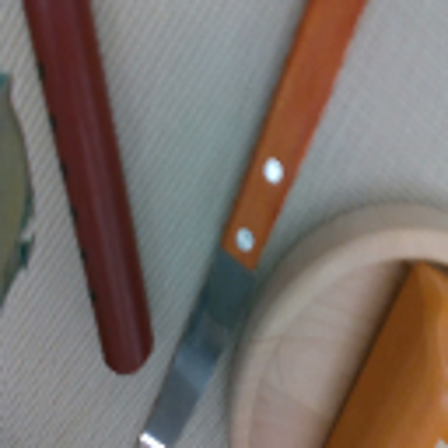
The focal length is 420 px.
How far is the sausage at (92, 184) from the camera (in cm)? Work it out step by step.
Actual span ≈ 1.6 cm
Endpoints: (68, 189), (119, 179)
Span in pixels = √((119 − 68)² + (189 − 179)²) = 52 px
Depth = focal length × actual span ÷ span in pixels = 420 × 1.6 ÷ 52 = 12.9 cm
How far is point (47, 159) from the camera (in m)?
0.144
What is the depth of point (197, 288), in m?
0.163
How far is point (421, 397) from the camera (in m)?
0.140
